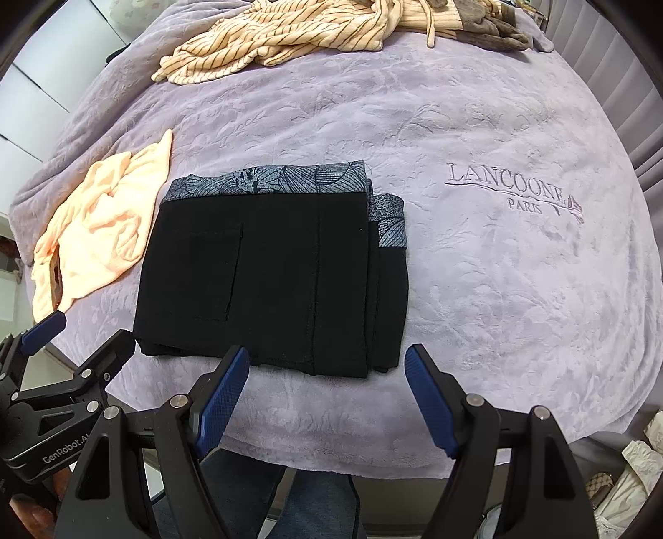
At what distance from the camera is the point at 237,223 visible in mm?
239

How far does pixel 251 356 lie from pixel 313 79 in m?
0.42

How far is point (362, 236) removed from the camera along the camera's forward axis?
22.4 centimetres

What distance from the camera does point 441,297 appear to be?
233 mm

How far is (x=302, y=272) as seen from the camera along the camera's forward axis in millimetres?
221

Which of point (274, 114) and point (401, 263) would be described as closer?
point (401, 263)

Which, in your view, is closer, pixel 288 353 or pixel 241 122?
pixel 288 353

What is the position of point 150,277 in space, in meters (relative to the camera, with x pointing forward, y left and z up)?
(0.241, 0.206, -0.006)

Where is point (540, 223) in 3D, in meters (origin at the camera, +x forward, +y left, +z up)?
(0.248, -0.273, 0.064)

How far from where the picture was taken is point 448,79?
312 millimetres

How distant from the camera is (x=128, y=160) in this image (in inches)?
14.14

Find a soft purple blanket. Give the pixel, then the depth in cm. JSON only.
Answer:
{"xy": [479, 290], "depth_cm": 22.7}

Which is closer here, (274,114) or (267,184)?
(267,184)

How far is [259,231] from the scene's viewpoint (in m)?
0.23

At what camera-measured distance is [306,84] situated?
0.34 m

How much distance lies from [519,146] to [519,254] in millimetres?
184

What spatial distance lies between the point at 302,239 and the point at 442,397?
0.586ft

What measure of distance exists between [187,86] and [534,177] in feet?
2.23
